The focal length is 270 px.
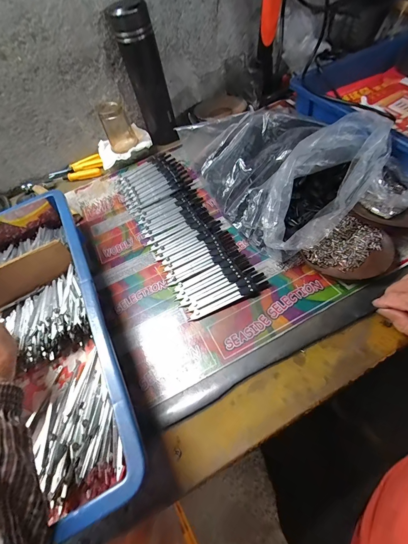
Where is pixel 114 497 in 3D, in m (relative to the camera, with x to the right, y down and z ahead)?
(-0.066, 0.167, 0.201)

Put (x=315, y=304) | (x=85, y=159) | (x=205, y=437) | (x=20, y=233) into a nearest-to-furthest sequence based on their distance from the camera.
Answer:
1. (x=205, y=437)
2. (x=315, y=304)
3. (x=20, y=233)
4. (x=85, y=159)

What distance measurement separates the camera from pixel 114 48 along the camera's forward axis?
502 mm

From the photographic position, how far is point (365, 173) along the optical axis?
1.242 feet

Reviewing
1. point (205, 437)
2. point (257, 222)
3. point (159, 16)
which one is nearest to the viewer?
point (205, 437)

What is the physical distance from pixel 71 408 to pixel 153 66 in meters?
0.57

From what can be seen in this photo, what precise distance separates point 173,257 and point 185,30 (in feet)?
1.54

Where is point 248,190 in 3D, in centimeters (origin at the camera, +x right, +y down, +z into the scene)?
(6.6, -12.0, 40.3)

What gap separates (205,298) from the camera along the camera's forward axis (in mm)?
368

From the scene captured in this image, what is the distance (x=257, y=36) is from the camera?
0.57 meters

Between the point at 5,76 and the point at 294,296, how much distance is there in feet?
1.94

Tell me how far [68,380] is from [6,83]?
1.659 feet

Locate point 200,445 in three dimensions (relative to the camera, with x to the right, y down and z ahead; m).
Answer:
(-0.003, 0.177, 0.277)

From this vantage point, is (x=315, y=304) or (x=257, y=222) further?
(x=257, y=222)

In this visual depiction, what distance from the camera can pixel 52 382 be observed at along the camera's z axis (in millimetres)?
335

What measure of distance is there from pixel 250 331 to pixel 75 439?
21.8 centimetres

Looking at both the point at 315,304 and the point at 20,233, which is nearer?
the point at 315,304

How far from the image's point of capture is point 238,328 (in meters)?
0.34

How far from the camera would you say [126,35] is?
0.45 meters

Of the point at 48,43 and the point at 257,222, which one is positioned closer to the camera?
the point at 257,222

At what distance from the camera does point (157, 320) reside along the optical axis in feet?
1.20

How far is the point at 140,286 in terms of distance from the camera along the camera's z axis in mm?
401

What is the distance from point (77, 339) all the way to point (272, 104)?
0.61 m
